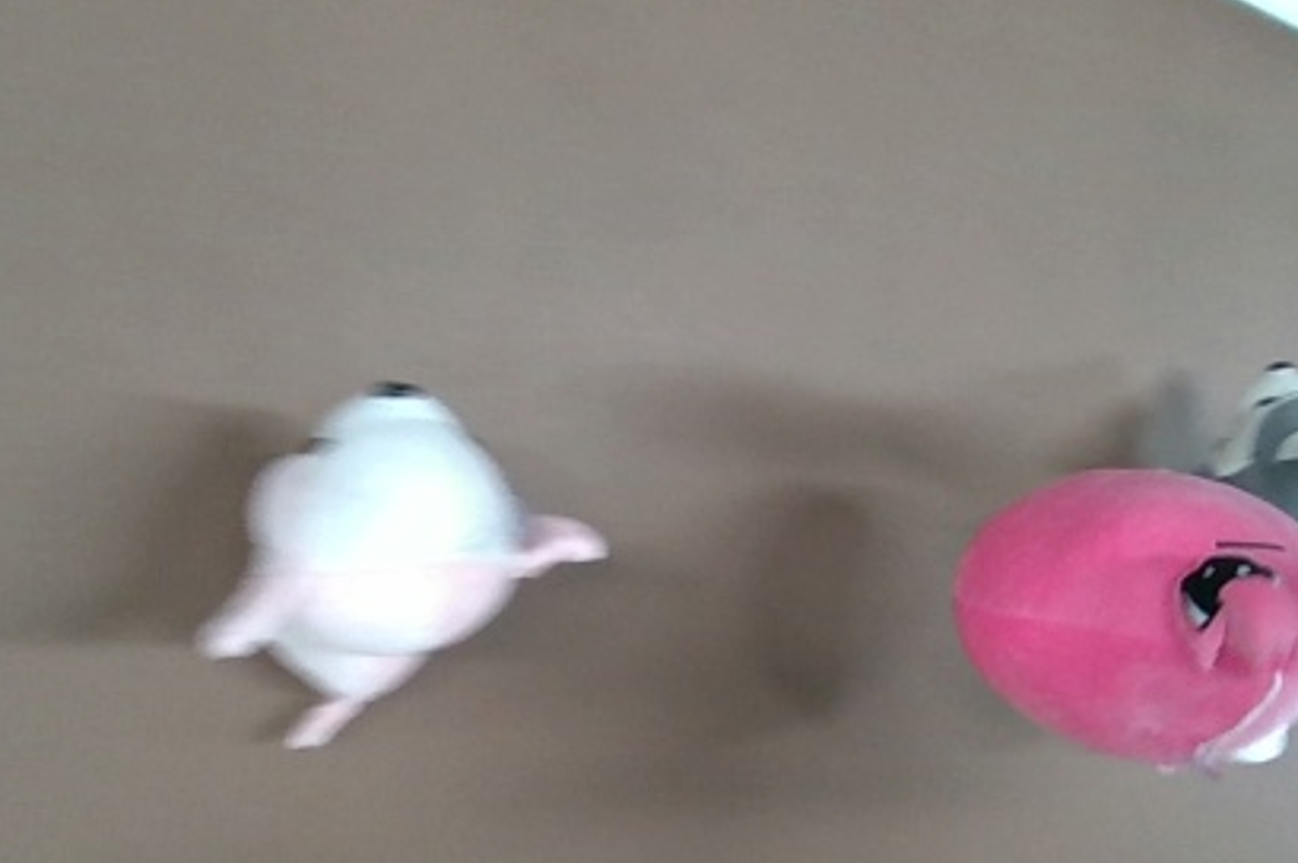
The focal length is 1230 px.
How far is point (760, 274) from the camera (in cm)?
73.1
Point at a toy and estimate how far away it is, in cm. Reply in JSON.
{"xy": [1140, 620], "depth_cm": 57.9}
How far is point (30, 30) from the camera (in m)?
0.544
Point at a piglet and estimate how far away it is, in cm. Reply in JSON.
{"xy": [376, 559], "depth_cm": 48.0}
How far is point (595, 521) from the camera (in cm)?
69.9
